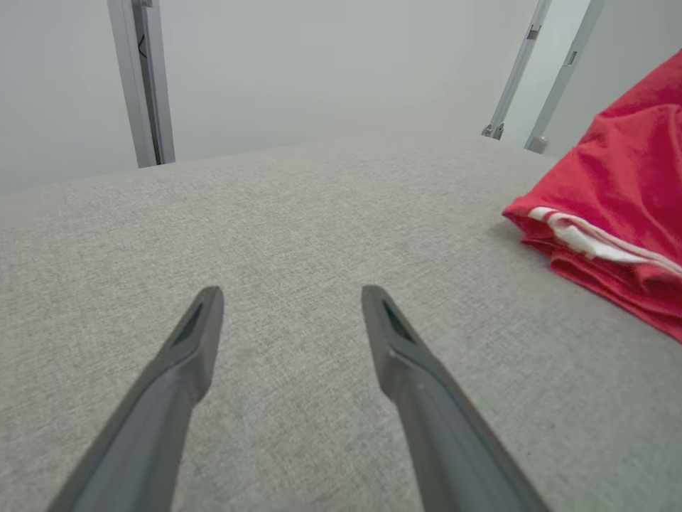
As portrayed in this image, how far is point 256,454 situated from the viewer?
10.9 cm

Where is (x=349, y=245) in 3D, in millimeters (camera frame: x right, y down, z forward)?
(5, -6, 213)

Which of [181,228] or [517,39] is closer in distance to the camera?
[181,228]

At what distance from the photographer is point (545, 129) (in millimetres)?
1235

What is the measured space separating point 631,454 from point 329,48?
66.1 centimetres

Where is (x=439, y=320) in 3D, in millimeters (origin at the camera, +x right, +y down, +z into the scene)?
(47, 31, 179)

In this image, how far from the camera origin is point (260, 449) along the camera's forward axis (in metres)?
0.111

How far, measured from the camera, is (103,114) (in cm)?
43.5

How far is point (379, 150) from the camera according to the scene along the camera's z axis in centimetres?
39.8

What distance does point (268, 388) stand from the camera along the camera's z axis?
0.419 feet

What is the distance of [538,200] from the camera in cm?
26.2

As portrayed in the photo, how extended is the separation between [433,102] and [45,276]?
90.6cm

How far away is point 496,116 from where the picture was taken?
1.105 meters

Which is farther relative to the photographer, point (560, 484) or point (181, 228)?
point (181, 228)

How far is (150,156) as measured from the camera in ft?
1.692

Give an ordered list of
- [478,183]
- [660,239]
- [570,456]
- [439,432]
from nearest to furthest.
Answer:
[439,432] < [570,456] < [660,239] < [478,183]

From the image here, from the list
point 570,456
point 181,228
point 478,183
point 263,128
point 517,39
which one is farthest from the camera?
point 517,39

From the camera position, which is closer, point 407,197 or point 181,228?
point 181,228

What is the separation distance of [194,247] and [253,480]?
11.9 centimetres

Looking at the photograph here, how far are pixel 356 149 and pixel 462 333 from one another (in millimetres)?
262

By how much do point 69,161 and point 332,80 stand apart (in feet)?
1.525

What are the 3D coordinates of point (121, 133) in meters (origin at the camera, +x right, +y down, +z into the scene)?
(-0.316, -0.177, 0.464)

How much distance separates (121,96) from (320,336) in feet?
1.585
